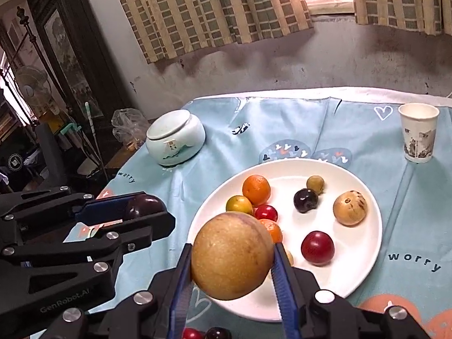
To push the tan pear-melon closer to the paper cup, which way in the camera image should the gripper shove it, right or left?
right
Suppose a robot labels objects in order along a horizontal pass, and the paper cup gets a later label than the tan pear-melon. Did it start at the left or right?
left
If a claw at its widest opening fit the pale ceramic bowl @ (176, 137) with no room to spare, could it pick up the tan pear-melon?
yes
Which of the tan pear-melon or the paper cup could the wrist camera touch with a shorter straight move?
the tan pear-melon
Would tapping the white oval plate @ (356, 245) from the right move it closer to the middle of the image?
yes
